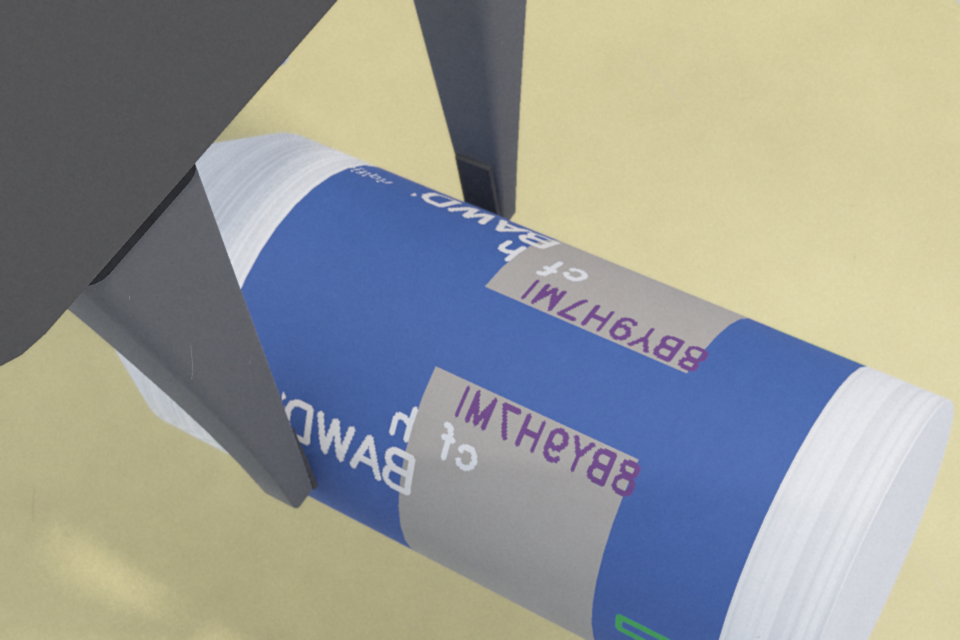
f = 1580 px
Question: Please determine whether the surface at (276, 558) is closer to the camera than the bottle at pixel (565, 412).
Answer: nope

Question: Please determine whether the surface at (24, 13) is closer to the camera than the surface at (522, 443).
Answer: yep

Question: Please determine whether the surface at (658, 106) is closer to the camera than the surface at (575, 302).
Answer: nope

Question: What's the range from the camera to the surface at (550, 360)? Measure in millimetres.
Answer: 265 millimetres or so.

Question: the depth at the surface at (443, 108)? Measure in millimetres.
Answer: Looks like 297 millimetres.

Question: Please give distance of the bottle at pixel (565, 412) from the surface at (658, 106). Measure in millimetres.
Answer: Just about 201 millimetres.

